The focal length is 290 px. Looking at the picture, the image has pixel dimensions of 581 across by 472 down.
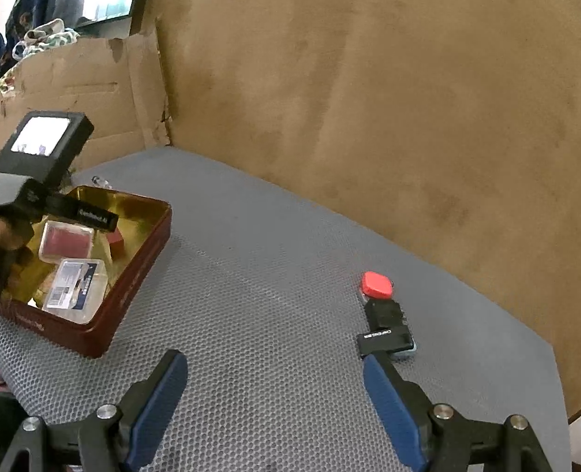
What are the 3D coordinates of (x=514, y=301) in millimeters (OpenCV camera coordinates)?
(534, 133, 510)

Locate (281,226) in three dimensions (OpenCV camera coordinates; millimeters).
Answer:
(-15, -17, 502)

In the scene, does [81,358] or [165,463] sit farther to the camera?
[81,358]

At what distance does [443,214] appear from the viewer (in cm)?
52.5

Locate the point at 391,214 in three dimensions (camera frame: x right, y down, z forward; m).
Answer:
(0.211, -0.047, 0.572)

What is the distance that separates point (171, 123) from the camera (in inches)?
26.90

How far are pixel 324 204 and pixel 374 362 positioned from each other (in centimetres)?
53.9

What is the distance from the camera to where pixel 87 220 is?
0.707 feet

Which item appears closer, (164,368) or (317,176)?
(164,368)

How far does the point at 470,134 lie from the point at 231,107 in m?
0.502

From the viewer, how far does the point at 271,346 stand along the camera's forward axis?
297 mm

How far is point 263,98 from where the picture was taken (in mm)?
565

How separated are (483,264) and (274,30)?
0.654 metres

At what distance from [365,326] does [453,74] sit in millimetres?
459

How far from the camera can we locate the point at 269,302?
13.75 inches

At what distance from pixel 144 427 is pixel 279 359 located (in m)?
0.240

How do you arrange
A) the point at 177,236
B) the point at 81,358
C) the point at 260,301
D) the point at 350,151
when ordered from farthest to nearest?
the point at 350,151 → the point at 177,236 → the point at 260,301 → the point at 81,358

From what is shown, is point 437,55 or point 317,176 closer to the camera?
point 437,55

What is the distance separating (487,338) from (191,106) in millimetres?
829

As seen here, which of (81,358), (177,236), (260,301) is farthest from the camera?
(177,236)

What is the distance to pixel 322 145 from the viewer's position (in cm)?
56.7

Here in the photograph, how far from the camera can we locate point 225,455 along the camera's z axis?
18.5 centimetres

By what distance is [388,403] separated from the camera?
0.264ft
